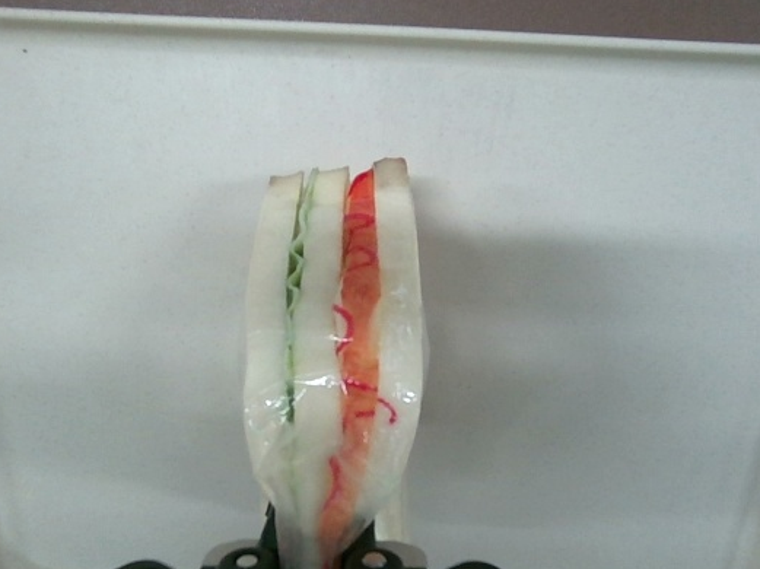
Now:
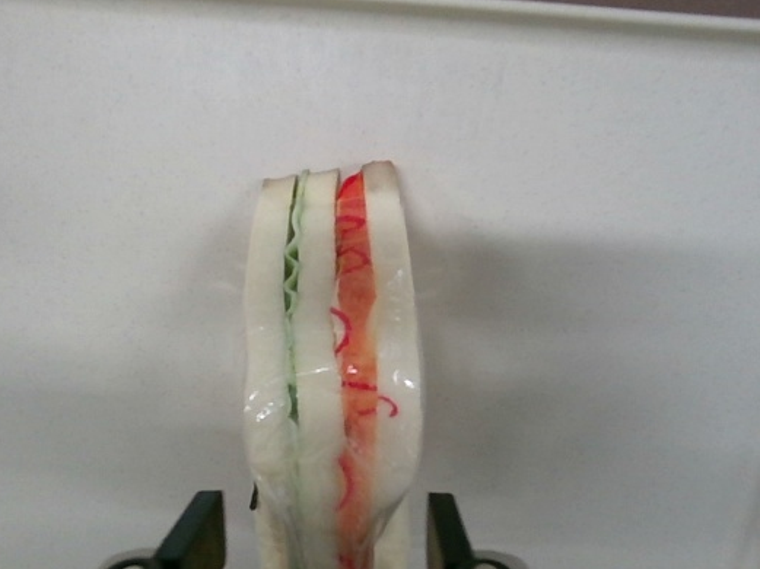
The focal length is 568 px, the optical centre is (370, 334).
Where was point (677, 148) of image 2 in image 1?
[671, 156]
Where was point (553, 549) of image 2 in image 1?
[568, 522]
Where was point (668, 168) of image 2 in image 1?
[664, 175]
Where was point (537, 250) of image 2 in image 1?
[548, 251]
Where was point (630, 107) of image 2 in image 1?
[628, 121]
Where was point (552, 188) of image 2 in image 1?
[560, 196]
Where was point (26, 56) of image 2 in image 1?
[92, 92]
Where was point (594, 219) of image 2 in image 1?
[598, 222]
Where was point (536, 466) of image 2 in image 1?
[550, 446]
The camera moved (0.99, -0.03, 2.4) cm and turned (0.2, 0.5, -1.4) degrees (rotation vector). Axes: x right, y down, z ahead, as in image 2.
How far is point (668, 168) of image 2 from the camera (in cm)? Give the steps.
Match in image 1: (664, 175)
Lens distortion: small
With the camera's turn undone = (664, 175) rotated by (-0.2, -0.5, 1.4) degrees = (661, 185)
Disparity in y = 185 - 168 = 17 px
Pixels from centre = 185 - 334 = -149 px
Depth = (focal length * move down - pixels from centre * move ahead) / disparity = (568 * (-0.03) - (-149) * 2.4) / 17 = (-17.04 - (-357.6)) / 17 = 340.56 / 17 = 20.0 cm
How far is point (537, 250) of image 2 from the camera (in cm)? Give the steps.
Match in image 1: (548, 251)
Lens distortion: small
With the camera's turn undone = (548, 251) rotated by (-0.2, -0.5, 1.4) degrees = (544, 258)
Disparity in y = 258 - 250 = 8 px, too small to triangulate
Depth by eye ≈ 20.4 cm
